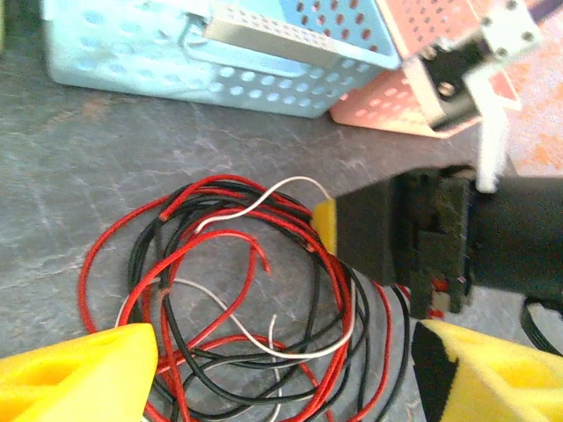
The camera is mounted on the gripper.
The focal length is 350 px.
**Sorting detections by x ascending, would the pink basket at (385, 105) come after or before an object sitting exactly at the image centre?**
after

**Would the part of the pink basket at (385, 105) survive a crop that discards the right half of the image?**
no

